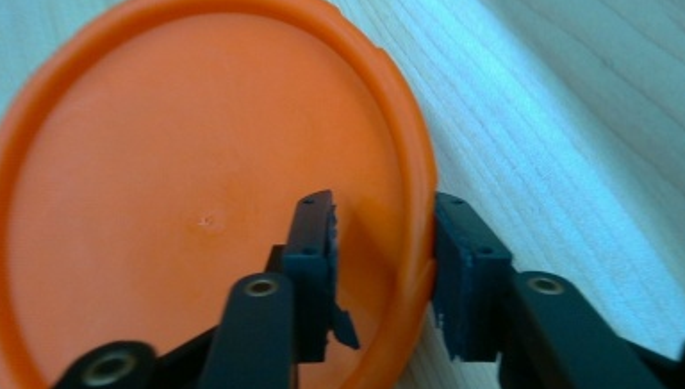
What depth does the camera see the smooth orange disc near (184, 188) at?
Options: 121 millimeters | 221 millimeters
121 millimeters
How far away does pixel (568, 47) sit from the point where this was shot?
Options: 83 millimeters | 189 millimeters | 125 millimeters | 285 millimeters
125 millimeters
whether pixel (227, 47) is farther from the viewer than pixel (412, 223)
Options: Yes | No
Yes
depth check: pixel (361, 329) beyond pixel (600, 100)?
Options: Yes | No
No
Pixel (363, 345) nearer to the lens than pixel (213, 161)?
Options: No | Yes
Yes
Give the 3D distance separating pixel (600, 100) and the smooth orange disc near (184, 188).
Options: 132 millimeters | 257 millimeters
132 millimeters
